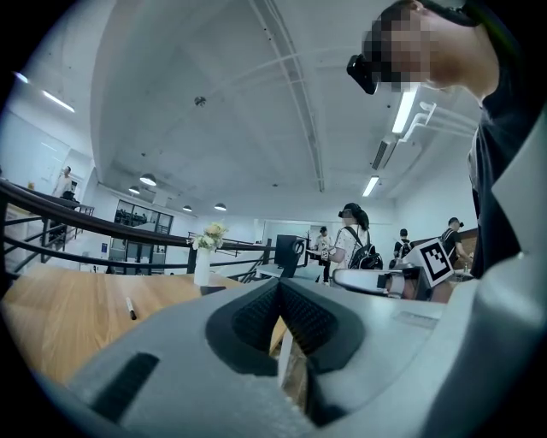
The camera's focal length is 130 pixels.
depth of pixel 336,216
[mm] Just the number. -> 4986
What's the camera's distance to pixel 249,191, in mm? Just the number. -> 5683
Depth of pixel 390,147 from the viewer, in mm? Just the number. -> 1682
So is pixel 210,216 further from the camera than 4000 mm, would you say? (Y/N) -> Y
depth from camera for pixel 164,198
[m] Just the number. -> 4.840
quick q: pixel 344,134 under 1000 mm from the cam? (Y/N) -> N
